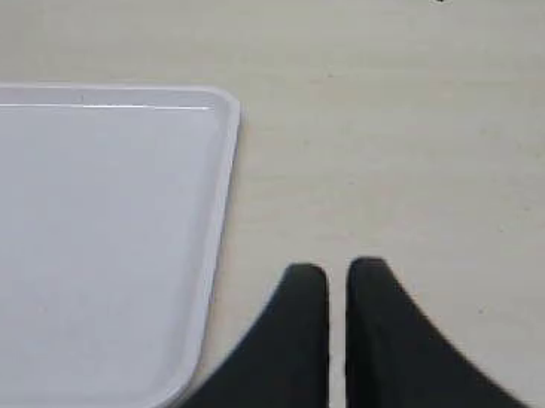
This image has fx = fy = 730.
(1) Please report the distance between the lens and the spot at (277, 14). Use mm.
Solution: 657 mm
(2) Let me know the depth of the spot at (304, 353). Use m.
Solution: 0.087 m
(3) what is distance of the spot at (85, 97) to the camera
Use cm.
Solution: 53.7 cm
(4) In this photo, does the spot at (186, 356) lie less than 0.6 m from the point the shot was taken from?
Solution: Yes
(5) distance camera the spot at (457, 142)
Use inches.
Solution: 19.5 in
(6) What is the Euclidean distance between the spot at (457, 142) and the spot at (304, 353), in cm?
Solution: 43.1 cm
